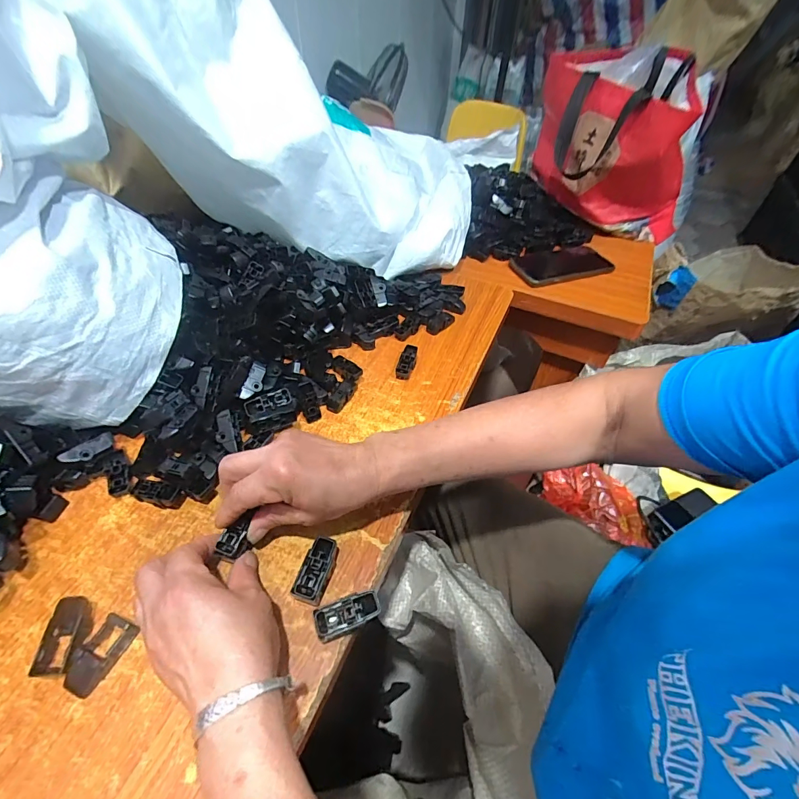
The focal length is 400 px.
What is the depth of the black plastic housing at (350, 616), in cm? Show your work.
Opposite edges: (315, 629), (379, 602)
True size ≈ 5.4 cm
Size in pixels = √((379 − 315)² + (629 − 602)²) = 69 px
Distance from the camera = focal length × true size ÷ size in pixels = 400 × 5.4 ÷ 69 = 31.3 cm
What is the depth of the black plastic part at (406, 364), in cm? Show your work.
Opposite edges: (412, 345), (401, 380)
True size ≈ 4.5 cm
Size in pixels = √((412 − 401)² + (380 − 345)²) = 37 px
Distance from the camera = focal length × true size ÷ size in pixels = 400 × 4.5 ÷ 37 = 48.6 cm
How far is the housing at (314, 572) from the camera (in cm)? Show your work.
Opposite edges: (329, 538), (303, 602)
True size ≈ 5.8 cm
Size in pixels = √((329 − 303)² + (602 − 538)²) = 69 px
Distance from the camera = focal length × true size ÷ size in pixels = 400 × 5.8 ÷ 69 = 33.6 cm
